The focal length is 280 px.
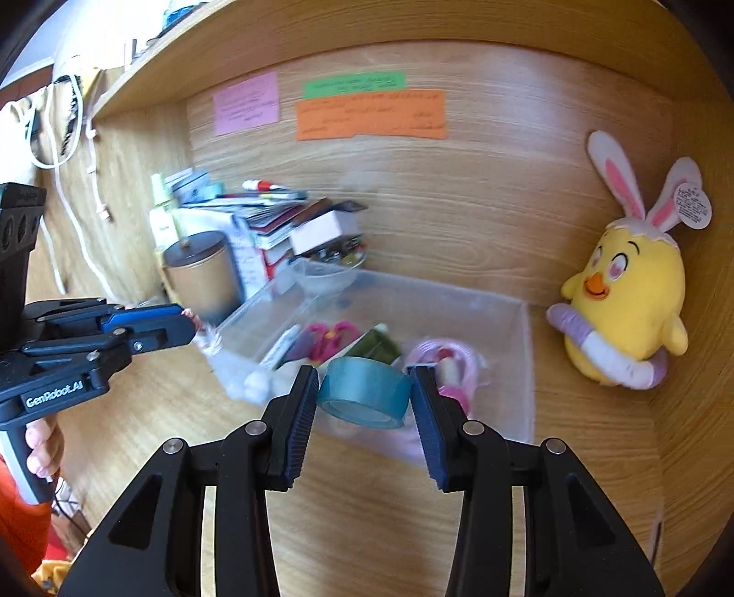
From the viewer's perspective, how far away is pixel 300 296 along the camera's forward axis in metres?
0.341

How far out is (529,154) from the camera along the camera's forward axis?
10.04 inches

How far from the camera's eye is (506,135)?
0.836ft

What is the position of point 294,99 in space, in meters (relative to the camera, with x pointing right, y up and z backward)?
(-0.094, 0.293, -0.318)

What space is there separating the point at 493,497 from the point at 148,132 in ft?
1.964

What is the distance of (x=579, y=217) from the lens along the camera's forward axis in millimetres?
264

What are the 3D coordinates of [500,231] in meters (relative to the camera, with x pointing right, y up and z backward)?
(0.178, 0.095, -0.324)

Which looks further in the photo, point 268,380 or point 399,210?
point 399,210

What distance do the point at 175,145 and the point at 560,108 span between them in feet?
1.997

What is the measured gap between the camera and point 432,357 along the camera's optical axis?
247 mm

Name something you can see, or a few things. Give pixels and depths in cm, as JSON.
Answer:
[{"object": "blue tape roll", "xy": [365, 388], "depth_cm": 10.3}]

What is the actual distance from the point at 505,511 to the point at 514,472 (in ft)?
0.070

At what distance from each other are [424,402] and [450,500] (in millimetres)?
142

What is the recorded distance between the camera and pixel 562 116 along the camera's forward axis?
20.8 cm

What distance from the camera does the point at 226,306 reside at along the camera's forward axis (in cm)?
33.8

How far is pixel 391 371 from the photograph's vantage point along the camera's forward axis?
108 mm

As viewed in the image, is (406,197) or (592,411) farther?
(406,197)

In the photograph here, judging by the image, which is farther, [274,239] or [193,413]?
[274,239]
